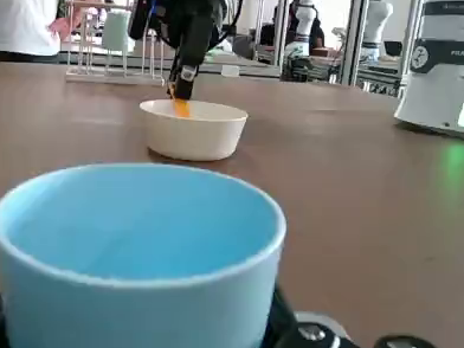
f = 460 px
the cup at <140, 291> depth value = 82 mm.
